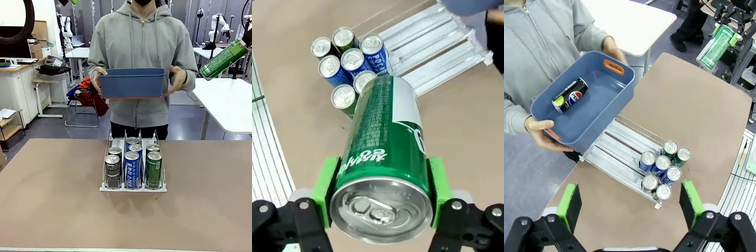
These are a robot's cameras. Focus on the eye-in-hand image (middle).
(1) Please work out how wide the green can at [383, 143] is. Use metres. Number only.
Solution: 0.044
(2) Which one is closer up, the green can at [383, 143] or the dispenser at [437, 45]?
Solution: green can
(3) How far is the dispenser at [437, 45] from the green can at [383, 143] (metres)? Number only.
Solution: 0.593
